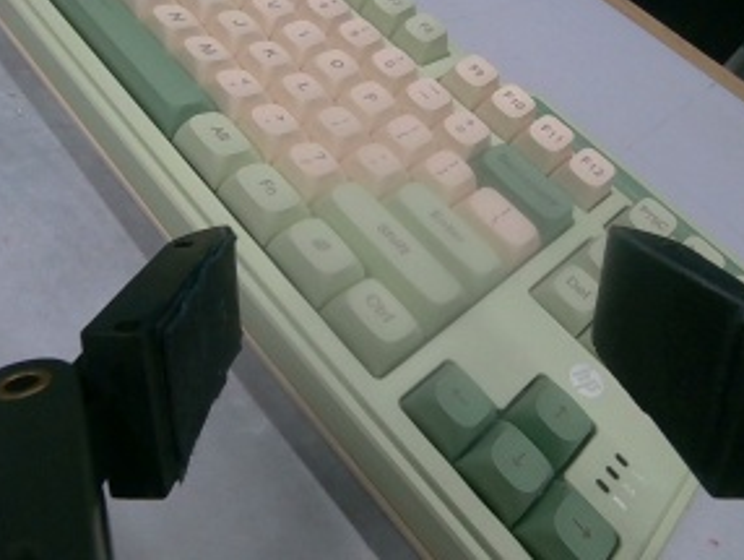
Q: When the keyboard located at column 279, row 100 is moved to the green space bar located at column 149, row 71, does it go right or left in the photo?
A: left
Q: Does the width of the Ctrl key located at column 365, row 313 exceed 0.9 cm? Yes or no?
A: yes
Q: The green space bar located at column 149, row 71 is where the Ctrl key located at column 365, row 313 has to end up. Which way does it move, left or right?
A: left
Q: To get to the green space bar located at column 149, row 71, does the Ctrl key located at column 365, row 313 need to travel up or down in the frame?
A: up
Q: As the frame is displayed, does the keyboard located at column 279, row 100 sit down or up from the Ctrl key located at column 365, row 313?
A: up
